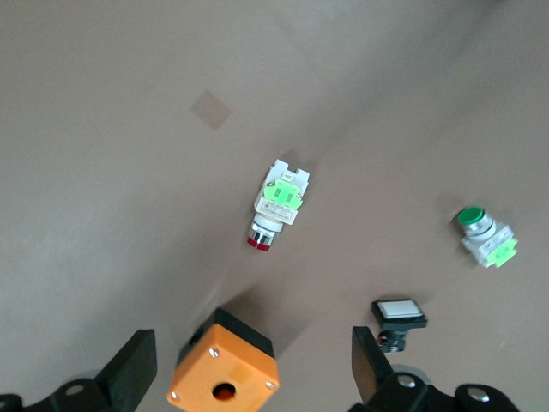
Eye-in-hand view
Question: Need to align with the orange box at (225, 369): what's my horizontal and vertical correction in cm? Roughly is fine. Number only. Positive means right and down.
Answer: -4, 9

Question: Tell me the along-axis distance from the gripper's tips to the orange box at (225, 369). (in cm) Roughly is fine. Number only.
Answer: 12

